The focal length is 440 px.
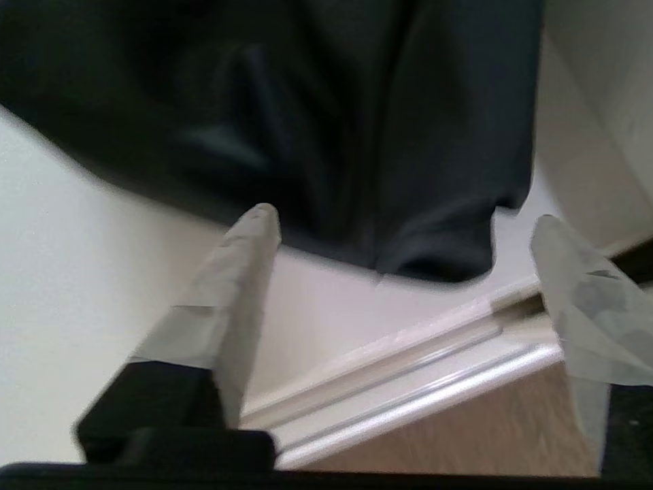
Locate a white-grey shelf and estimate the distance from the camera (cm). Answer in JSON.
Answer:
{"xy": [30, 258], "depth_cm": 33.6}

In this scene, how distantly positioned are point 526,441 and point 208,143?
714 millimetres

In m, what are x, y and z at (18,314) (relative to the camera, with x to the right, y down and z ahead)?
(-0.214, 0.049, 0.323)

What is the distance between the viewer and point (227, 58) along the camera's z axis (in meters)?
0.217

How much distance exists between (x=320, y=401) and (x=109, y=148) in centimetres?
56.9

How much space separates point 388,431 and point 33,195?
22.13 inches

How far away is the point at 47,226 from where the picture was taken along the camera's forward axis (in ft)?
1.115

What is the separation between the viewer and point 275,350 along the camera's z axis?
29.18 inches

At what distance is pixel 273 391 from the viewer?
2.379 feet

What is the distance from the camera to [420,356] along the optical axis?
684 millimetres

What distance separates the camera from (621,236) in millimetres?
242

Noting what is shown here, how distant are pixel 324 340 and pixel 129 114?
0.558m

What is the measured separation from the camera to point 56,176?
350mm

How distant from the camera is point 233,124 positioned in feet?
0.674

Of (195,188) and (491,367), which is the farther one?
(491,367)

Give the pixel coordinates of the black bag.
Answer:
(309,122)

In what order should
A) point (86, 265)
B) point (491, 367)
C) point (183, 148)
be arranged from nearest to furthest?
1. point (183, 148)
2. point (86, 265)
3. point (491, 367)

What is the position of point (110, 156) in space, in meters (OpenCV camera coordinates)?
(-0.106, -0.044, 0.226)

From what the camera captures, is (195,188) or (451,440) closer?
(195,188)
